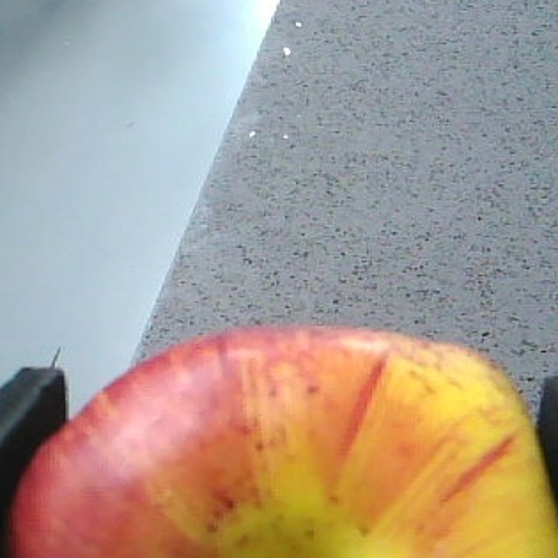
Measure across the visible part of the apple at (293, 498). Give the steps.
Real size: about 5.8 cm
Edge pixels: (16, 498), (551, 498)
Apparent size = 551 - 16 = 535 px
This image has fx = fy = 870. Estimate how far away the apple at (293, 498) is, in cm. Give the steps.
Depth = focal length * real size / apparent size = 870 * 5.8 / 535 = 9.4 cm
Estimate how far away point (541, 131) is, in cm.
58.2
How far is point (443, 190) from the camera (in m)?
0.547
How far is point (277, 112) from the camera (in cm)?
59.4
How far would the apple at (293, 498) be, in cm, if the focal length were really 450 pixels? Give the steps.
Depth = focal length * real size / apparent size = 450 * 5.8 / 535 = 4.9 cm
